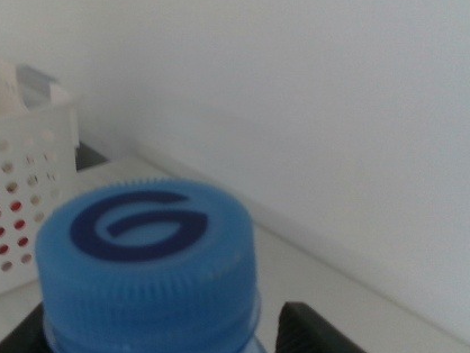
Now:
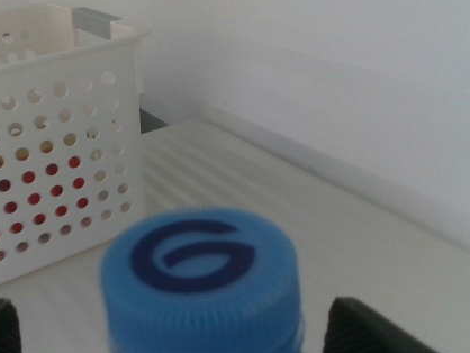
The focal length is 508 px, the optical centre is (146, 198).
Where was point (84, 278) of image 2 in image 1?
[23, 311]
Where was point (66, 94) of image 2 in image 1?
[10, 150]
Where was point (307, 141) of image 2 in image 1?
[226, 184]
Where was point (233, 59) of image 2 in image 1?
[164, 107]
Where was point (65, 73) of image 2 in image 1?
[9, 132]
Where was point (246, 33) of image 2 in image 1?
[175, 87]
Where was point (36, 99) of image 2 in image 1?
out of view
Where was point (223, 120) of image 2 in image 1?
[156, 160]
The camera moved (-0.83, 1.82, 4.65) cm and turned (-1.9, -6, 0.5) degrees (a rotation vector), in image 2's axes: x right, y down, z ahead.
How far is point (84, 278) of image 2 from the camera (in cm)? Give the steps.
In image 1: (23, 311)
Lens distortion: small
Without the rotation = (23, 311) rotated by (1.9, 6, -0.5) degrees = (80, 292)
Parallax in y = 292 - 278 = 14 px
Pixels from centre = 292 - 198 = 94 px
Depth = (focal length * move down - pixels from centre * move ahead) / parallax = (508 * 1.82 - 94 * 4.65) / 14 = (924.56 - 437.1) / 14 = 487.46 / 14 = 34.8 cm
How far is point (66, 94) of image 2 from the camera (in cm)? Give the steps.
In image 1: (10, 150)
Lens distortion: small
Without the rotation = (10, 150) rotated by (1.9, 6, -0.5) degrees = (65, 135)
Parallax in y = 135 - 94 = 41 px
Pixels from centre = 135 - 198 = -63 px
Depth = (focal length * move down - pixels from centre * move ahead) / parallax = (508 * 1.82 - (-63) * 4.65) / 41 = (924.56 - (-292.95)) / 41 = 1217.51 / 41 = 29.7 cm
